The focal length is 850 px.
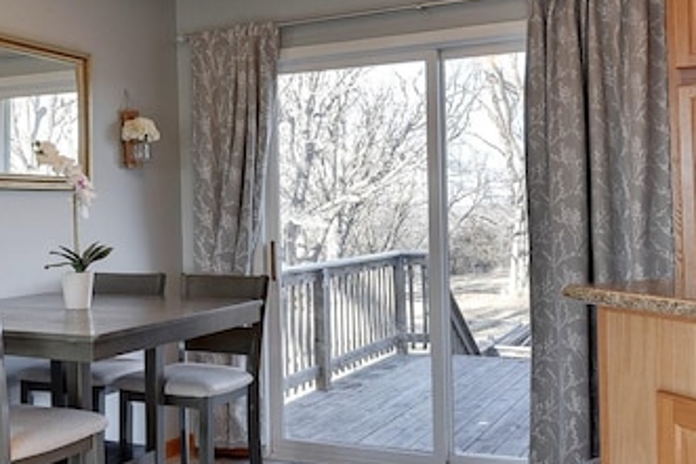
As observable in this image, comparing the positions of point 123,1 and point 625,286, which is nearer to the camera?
point 625,286

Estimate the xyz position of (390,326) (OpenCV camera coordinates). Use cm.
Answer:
(21, 48, 438)

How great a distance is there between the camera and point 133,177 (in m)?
4.31

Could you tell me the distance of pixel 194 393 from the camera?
3233mm

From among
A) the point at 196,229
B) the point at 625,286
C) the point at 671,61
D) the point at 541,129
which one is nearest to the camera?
the point at 625,286

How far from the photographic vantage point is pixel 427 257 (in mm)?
4250

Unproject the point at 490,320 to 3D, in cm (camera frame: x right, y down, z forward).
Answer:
(68, 42, 419)

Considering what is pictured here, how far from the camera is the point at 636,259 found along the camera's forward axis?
3.69 metres

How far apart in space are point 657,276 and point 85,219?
8.38 ft

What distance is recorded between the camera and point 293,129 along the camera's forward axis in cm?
452

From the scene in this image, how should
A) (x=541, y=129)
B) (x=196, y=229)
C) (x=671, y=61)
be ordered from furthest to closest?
(x=196, y=229)
(x=541, y=129)
(x=671, y=61)

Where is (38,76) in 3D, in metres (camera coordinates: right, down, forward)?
(-1.37, -0.69, 3.65)

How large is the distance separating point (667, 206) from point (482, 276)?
0.92 m

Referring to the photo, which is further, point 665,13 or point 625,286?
point 665,13

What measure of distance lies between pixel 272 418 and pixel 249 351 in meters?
1.17

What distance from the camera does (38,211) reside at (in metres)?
3.68

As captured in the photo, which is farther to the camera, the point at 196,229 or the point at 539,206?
the point at 196,229

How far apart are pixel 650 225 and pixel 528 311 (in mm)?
678

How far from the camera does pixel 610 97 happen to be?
3730 millimetres

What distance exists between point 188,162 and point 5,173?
4.41ft

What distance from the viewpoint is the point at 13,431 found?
7.79 feet

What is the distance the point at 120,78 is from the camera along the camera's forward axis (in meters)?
4.21

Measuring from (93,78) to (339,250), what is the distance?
1524 mm
